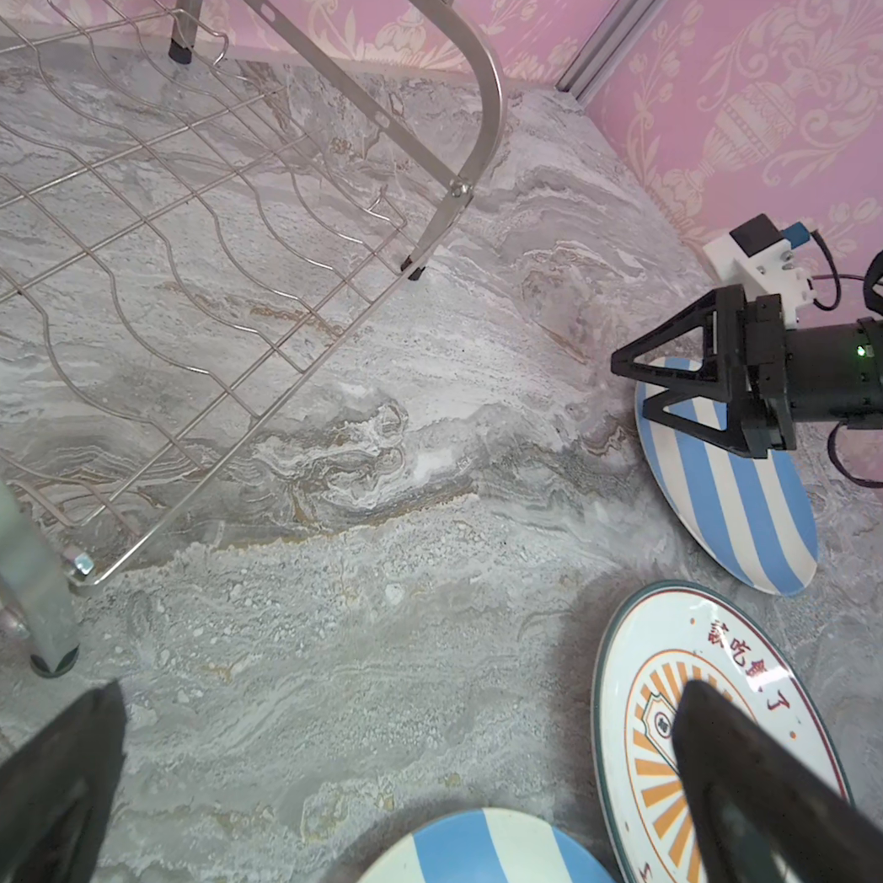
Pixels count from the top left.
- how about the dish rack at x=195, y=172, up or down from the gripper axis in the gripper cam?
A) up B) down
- A
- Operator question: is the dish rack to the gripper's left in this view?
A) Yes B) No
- A
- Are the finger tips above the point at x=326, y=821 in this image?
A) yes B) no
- A
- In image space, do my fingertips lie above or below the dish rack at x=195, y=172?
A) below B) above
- A
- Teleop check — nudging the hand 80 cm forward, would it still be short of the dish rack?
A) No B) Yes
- A
